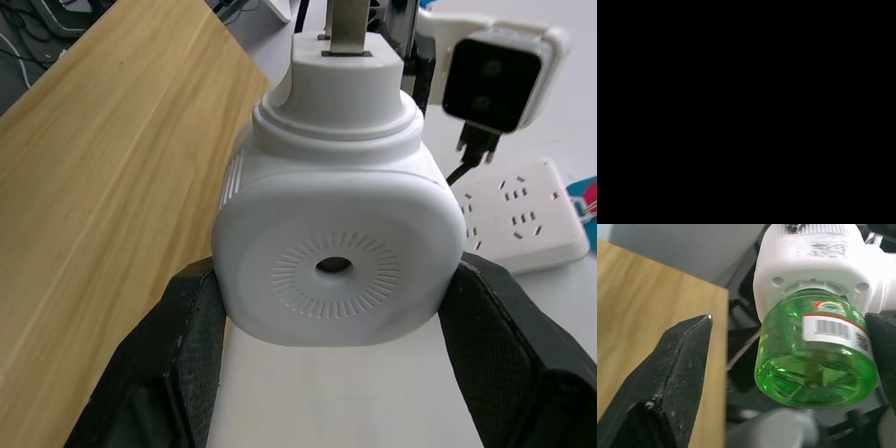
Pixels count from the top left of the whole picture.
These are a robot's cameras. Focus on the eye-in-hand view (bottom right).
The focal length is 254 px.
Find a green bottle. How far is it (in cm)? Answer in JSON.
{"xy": [818, 351], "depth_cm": 8.1}
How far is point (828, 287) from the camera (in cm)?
10.4
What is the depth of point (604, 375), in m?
0.319
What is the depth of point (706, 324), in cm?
9.6
